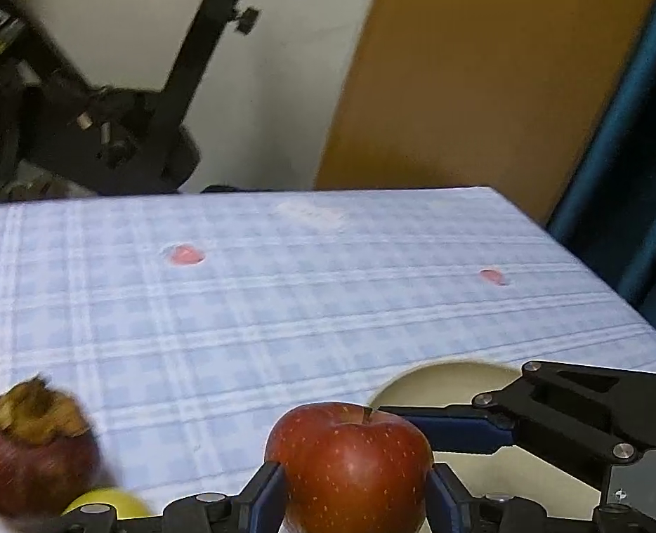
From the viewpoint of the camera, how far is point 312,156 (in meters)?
1.30

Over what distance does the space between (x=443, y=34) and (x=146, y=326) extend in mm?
458

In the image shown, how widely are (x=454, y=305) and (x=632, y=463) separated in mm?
264

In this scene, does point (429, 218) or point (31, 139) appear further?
point (31, 139)

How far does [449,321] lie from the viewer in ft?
1.22

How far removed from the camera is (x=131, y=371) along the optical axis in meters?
0.26

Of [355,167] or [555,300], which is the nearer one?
[555,300]

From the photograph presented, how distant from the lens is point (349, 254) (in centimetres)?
41.4

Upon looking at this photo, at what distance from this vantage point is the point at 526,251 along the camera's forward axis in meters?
0.51

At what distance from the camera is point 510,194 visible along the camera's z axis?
65.8 cm

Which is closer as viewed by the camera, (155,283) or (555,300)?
(155,283)

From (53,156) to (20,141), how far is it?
96mm

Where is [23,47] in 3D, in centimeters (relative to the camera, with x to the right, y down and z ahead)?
(-59.6, -45.5, 84.8)

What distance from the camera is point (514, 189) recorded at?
65.5 centimetres

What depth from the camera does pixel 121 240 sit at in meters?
0.36

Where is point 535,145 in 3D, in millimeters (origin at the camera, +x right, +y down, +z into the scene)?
(258, -161, 616)

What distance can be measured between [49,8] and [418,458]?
4.408 feet

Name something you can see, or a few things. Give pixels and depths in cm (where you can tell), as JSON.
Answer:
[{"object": "blue checked tablecloth", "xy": [223, 311], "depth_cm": 32.1}, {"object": "beige plate", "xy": [437, 385], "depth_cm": 28.3}, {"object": "mangosteen", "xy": [30, 462], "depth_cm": 15.5}, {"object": "exercise bike", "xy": [97, 86]}, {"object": "red apple", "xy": [353, 483], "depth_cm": 13.8}]
